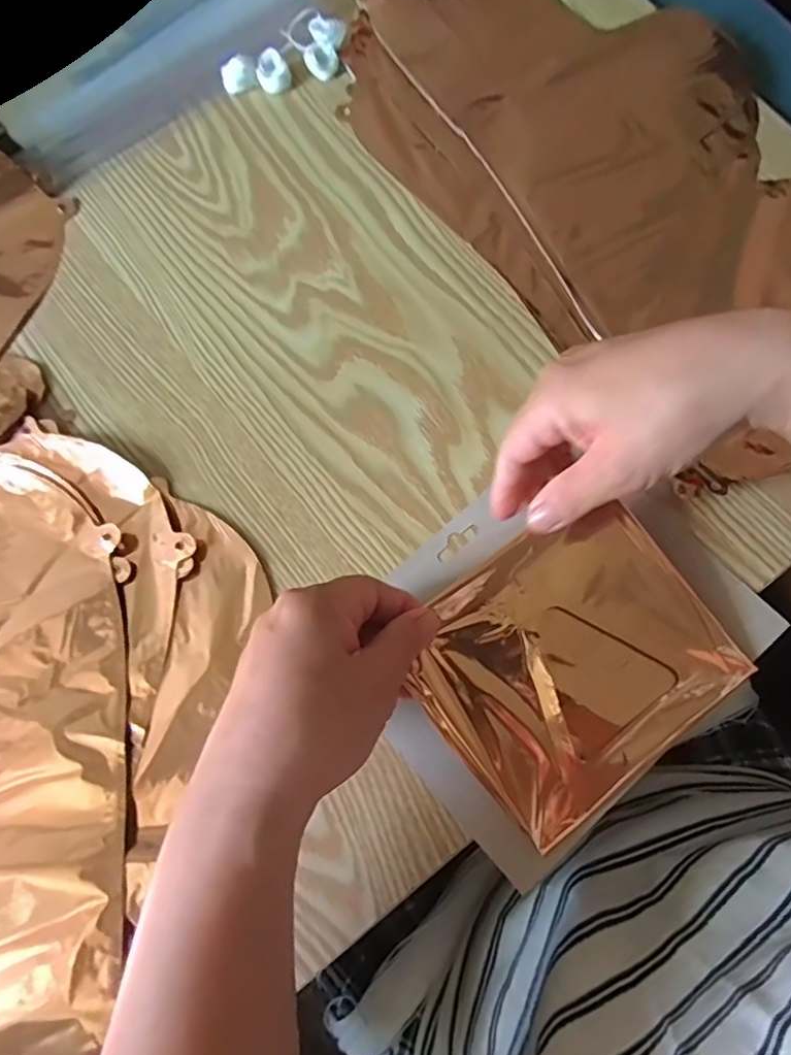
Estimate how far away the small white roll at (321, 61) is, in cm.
41.0
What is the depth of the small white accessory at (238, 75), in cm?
40.5
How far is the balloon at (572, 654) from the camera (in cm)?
31.1
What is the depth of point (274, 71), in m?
0.399
